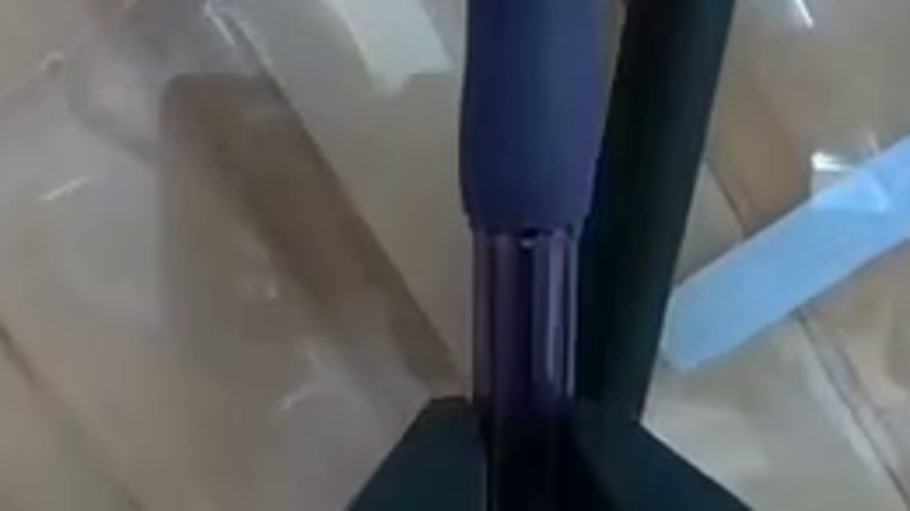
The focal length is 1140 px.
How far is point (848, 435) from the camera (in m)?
0.13
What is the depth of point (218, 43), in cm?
12.6
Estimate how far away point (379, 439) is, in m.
0.14
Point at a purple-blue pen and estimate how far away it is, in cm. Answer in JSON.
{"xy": [526, 50], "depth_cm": 9.3}
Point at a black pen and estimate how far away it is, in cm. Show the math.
Location: (677, 12)
Endpoints: (620, 36), (723, 56)
Span in pixels = sqrt((723 - 620)^2 + (56 - 36)^2) = 105 px
True span ≈ 1.0 cm
Depth = focal length * true span / span in pixels = 1140 * 1.0 / 105 = 10.9 cm
